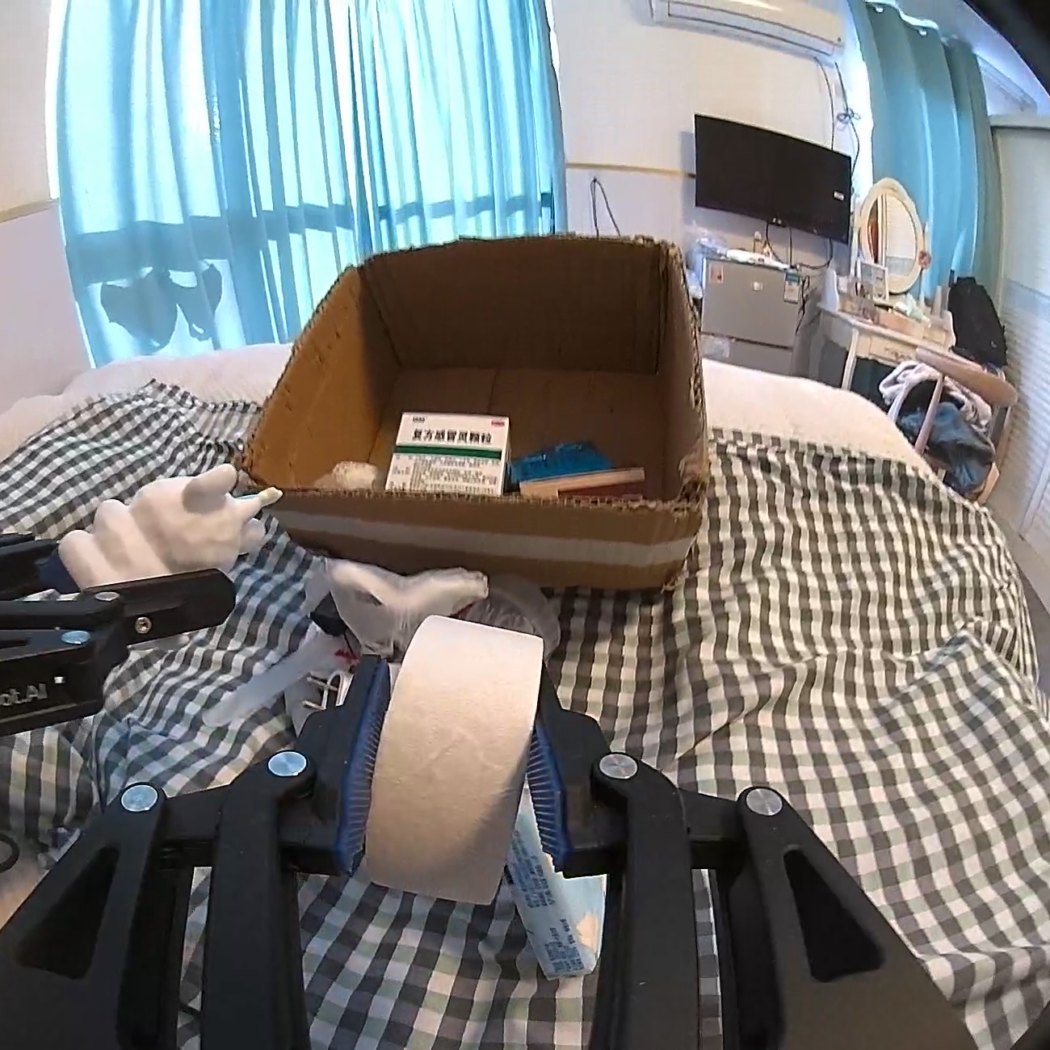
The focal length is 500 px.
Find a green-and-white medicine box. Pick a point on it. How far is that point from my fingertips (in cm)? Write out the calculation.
Where the fingertips would meet: pixel (456, 680), depth ≈ 12.9 cm
Green-and-white medicine box: pixel (441, 453), depth ≈ 31.8 cm
Forward = object depth − fingertip depth = 31.8 − 12.9 = 18.9 cm
Right of the fingertips ≈ -0.8 cm
Down from the fingertips ≈ -9.4 cm
Distance = √(forward² + right² + down²) = √(18.9² + (-0.8)² + (-9.4)²) = 21.1 cm
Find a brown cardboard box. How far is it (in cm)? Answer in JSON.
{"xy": [571, 337], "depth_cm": 39.2}
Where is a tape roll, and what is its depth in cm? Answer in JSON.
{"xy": [463, 705], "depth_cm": 9.8}
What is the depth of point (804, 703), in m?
0.218
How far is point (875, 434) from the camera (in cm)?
37.8
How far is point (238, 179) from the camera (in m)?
1.124
